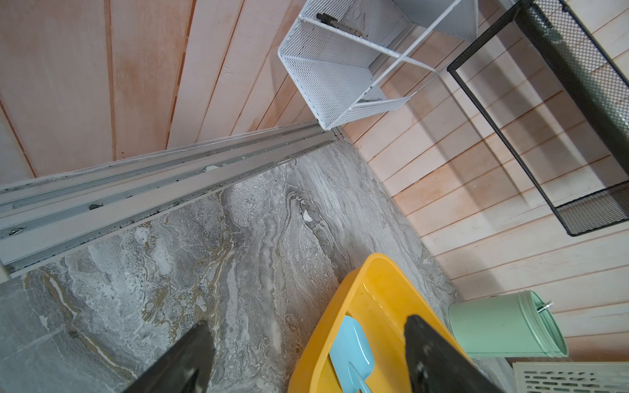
What's the along-axis gap between the gripper tips and the blue shovel near x=350, y=351? Report lengths in metres.
=> 0.103 meters.
What lateral and vertical jog brings the TCP onto the line toward the blue shovel near x=350, y=351? Report lengths in metres.
=> 0.052 meters to the right, then 0.193 meters down.
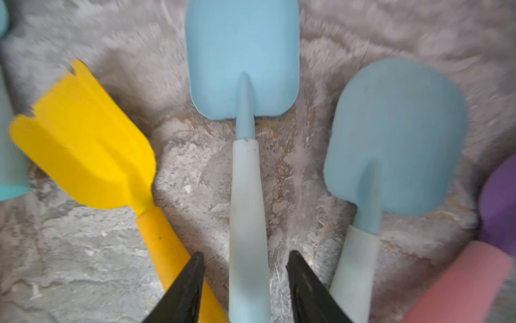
What lateral and vertical jog brings the TCP onto the line toward the purple shovel near x=457, y=299? Report lengths in metres.
=> 0.116 meters to the right, then 0.023 meters down.
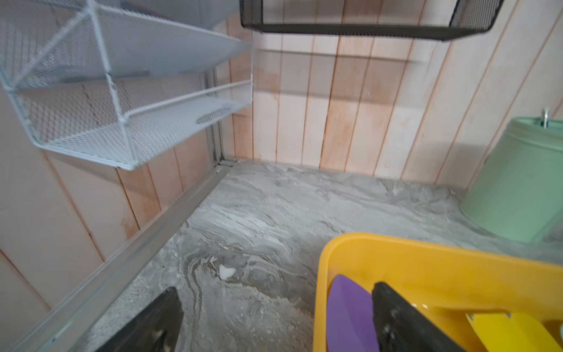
What lateral and vertical jog brings the TCP onto the line toward the purple shovel near x=350, y=329? Report lengths in metres.
=> 0.062 meters to the right, then 0.090 meters down.
